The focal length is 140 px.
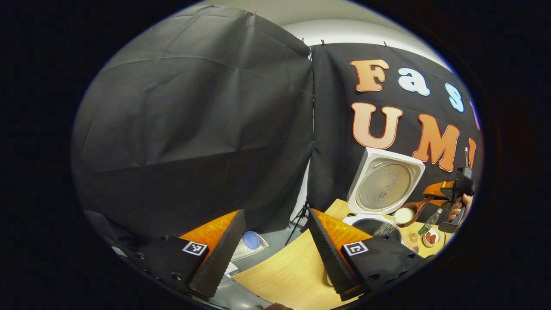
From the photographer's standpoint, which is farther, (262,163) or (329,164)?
(329,164)

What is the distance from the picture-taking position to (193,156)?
1.299 feet

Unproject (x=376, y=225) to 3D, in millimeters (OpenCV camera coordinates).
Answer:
(354, 275, 332)

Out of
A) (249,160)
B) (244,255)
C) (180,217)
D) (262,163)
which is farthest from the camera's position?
(244,255)

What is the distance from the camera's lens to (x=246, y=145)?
0.58 meters

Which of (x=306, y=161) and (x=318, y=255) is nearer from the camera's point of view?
(x=318, y=255)

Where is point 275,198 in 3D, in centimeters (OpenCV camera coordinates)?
(-0.7, 31.5, 88.2)

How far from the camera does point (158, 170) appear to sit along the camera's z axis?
30.8cm

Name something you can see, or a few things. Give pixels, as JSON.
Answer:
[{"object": "table", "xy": [284, 275]}]

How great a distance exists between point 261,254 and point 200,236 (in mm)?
1369

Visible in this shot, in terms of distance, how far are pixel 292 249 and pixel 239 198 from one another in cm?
37.8

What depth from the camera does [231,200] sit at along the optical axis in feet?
1.95

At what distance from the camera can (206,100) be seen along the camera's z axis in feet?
1.26

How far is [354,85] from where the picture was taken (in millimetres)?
746

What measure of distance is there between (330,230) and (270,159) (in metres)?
0.65

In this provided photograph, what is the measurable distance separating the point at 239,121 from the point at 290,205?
1006 millimetres

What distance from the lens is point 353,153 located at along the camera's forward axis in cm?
86.5

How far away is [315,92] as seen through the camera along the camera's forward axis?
0.97 metres
